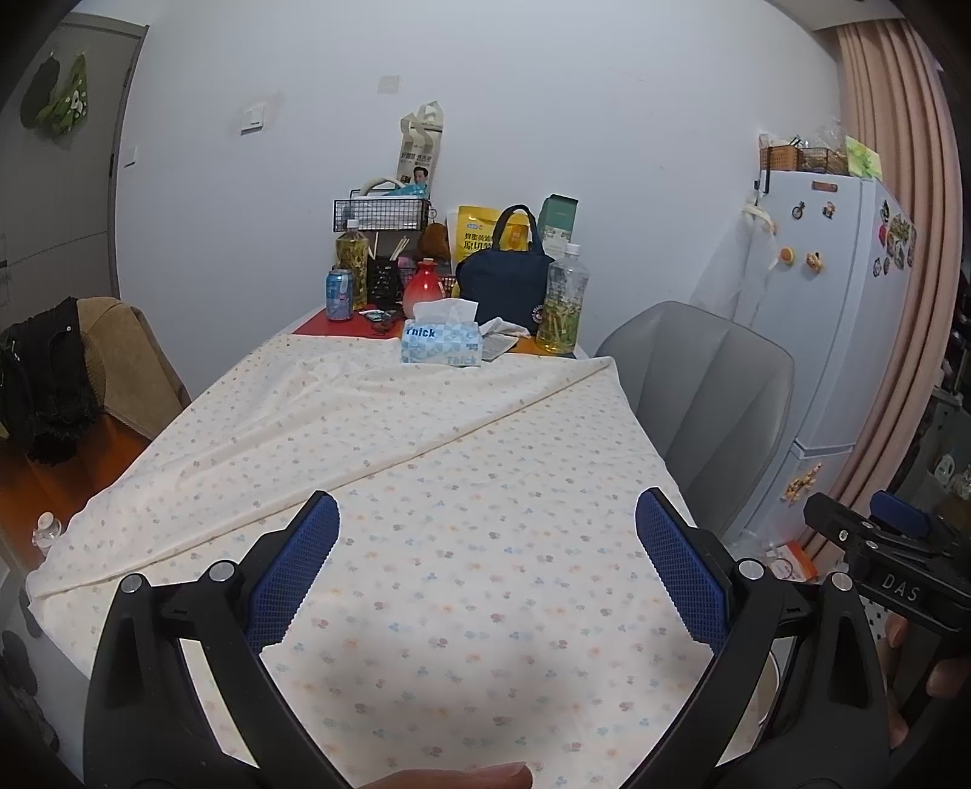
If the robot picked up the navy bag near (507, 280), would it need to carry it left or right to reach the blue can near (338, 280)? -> left
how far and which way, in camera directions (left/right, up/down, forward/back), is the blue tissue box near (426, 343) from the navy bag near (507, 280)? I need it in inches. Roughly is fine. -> 6 inches left, then 6 inches down, then 7 inches back
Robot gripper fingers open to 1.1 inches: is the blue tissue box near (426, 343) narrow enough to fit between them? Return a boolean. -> false
